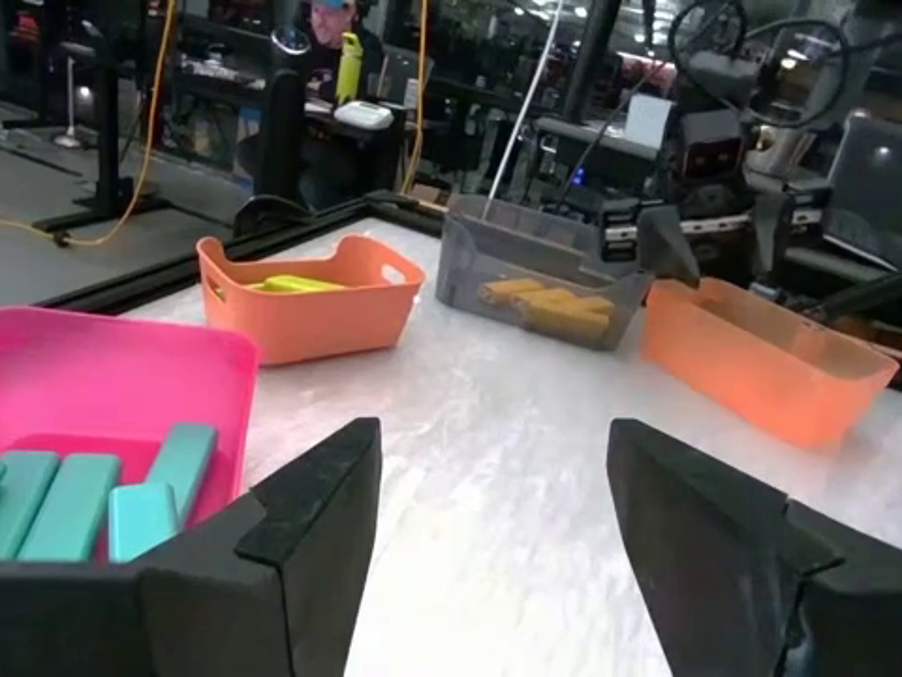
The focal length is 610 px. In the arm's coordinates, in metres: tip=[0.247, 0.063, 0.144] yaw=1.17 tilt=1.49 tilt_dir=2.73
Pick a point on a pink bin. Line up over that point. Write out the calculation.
Pink bin: at (44, 377)
Going straight down, the gripper lands: below the picture
Error right in the picture ≈ -0.177 m
Error up in the picture ≈ 0.170 m
Picture right, in the arm's axes = (cos(yaw), sin(yaw)) = (cos(1.17), sin(1.17)) = (0.390, 0.921)
Picture up, in the arm's axes = (-sin(yaw), cos(yaw)) = (-0.921, 0.390)
Move = error right × picture right + error up × picture up = -0.177 × (0.390, 0.921) + 0.170 × (-0.921, 0.390) = (-0.226, -0.097) m
Target = tip + move = (0.247, 0.063) + (-0.226, -0.097) = (0.021, -0.034) m
Length of the move = √((-0.226)² + (-0.097)²) = 0.246 m
Already lined up (within 0.02 m)? 0.246 ≥ 0.02, so no
